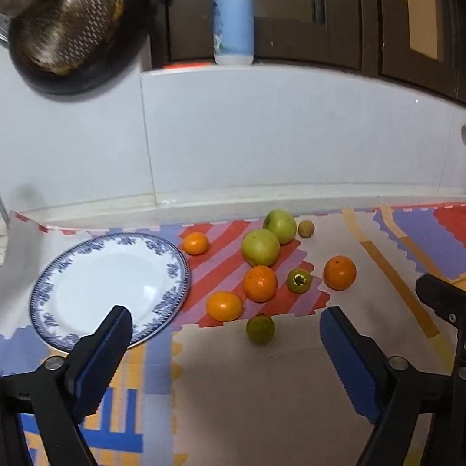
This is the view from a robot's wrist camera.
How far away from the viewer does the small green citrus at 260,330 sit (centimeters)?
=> 24.3 cm
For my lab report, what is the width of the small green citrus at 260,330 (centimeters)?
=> 2.9 cm
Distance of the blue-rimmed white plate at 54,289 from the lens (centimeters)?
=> 30.5 cm
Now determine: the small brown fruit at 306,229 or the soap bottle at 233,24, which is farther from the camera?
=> the small brown fruit
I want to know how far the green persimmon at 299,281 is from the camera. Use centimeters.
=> 29.4 cm
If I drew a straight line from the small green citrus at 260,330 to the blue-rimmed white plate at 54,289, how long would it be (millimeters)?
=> 273 mm
